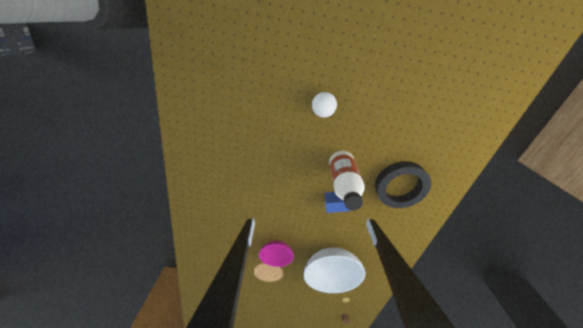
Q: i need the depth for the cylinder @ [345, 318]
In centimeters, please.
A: Roughly 80.1 centimeters
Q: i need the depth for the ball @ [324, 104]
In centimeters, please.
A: Roughly 39.6 centimeters
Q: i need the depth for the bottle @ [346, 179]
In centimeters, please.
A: Roughly 40.5 centimeters
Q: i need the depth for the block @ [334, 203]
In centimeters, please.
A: Roughly 51.1 centimeters
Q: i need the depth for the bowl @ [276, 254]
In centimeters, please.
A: Roughly 65.5 centimeters
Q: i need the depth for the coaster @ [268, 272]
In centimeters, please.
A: Roughly 70.3 centimeters
